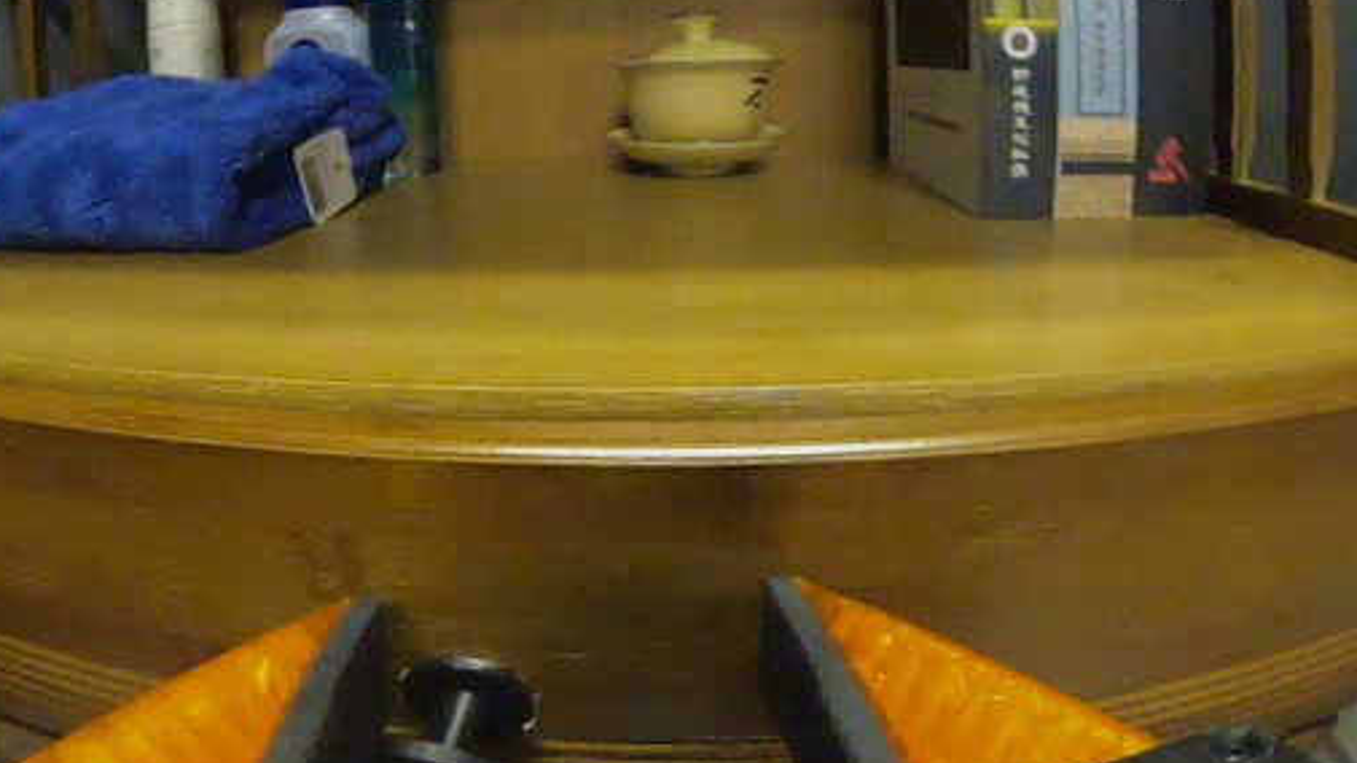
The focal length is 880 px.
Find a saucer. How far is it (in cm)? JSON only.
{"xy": [694, 162], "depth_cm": 41.8}
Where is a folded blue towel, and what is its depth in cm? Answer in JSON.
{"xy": [159, 165], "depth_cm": 27.8}
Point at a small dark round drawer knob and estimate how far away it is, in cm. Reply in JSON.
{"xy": [466, 707], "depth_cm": 14.7}
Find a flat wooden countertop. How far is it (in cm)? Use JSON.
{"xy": [597, 315], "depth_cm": 20.2}
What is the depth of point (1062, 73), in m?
0.29
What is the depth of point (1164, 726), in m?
0.15
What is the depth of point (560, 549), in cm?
14.7
